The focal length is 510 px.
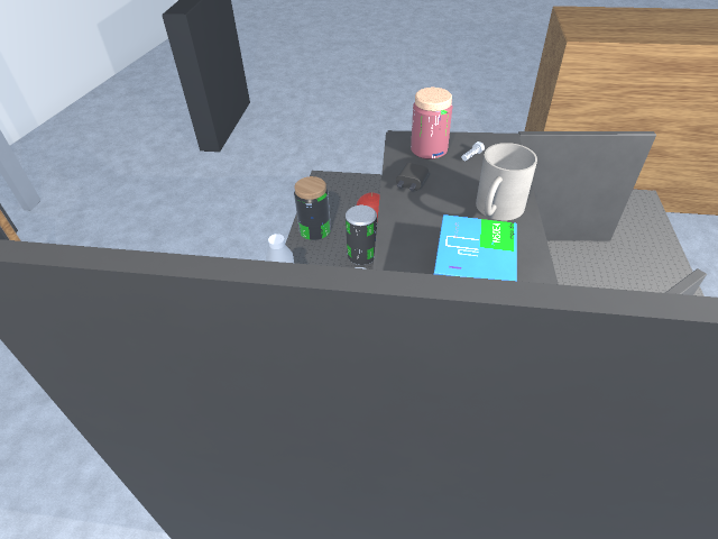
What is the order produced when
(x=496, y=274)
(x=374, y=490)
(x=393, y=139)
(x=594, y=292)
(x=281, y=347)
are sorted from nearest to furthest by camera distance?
(x=594, y=292) → (x=281, y=347) → (x=374, y=490) → (x=496, y=274) → (x=393, y=139)

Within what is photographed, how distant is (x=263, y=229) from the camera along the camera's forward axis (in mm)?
2234

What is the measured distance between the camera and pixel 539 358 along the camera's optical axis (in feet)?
1.056

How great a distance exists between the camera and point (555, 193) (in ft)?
3.505

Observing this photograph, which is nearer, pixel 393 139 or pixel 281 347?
pixel 281 347

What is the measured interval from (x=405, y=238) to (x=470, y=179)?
0.195 metres

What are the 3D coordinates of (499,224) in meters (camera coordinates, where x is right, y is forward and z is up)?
(0.200, 0.720, 0.065)

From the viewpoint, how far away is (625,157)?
3.286ft

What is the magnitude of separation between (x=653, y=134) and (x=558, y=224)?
254 mm

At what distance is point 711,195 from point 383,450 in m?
2.318

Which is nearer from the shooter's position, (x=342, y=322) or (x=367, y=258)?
(x=342, y=322)

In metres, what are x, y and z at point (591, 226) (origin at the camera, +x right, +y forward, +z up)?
(0.518, 1.126, 0.096)

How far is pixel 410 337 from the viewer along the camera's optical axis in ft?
1.066

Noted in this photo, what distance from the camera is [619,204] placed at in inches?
42.61

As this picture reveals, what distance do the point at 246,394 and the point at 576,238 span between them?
96.4 cm

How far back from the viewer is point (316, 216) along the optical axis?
3.707 ft

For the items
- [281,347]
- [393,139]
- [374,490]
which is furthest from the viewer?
[393,139]

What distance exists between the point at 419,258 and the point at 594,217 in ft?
1.881

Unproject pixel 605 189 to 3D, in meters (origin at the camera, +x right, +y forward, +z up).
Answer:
(0.513, 1.056, 0.167)

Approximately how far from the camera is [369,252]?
1095 millimetres

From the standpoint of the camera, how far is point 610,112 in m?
1.968

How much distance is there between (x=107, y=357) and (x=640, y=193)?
129.5 cm
